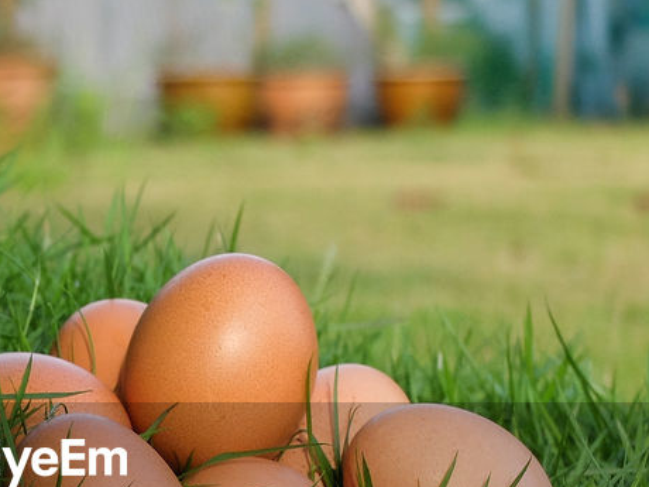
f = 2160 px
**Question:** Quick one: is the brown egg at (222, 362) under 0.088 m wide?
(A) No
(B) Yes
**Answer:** B

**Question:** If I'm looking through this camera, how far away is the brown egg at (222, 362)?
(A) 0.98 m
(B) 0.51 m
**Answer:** B

